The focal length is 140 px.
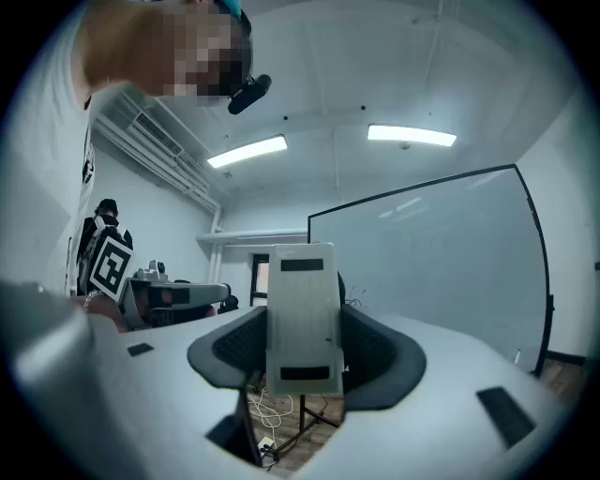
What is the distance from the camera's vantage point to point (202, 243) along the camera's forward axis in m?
2.732

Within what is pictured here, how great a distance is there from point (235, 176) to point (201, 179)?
2.327 feet

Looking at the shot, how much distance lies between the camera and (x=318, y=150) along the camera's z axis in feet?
7.031

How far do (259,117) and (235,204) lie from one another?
78.47 inches

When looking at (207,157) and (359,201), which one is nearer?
(359,201)

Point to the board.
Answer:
(441, 254)

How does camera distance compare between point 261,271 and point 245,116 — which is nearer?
point 245,116

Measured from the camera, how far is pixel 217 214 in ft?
9.079

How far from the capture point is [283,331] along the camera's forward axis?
0.083 metres

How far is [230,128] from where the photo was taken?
169.3cm

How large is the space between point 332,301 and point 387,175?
3.271m

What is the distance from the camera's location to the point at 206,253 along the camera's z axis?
111.30 inches

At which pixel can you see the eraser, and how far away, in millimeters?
(302, 319), 85 millimeters

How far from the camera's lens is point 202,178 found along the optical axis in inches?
91.56

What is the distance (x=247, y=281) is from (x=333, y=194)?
252.2cm

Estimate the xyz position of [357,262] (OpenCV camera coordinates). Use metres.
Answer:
(0.266, 0.115, 0.665)

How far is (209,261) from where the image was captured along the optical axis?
288.2 cm

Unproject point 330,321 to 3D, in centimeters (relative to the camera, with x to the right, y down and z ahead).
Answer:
(1.7, 5.2, 8.3)
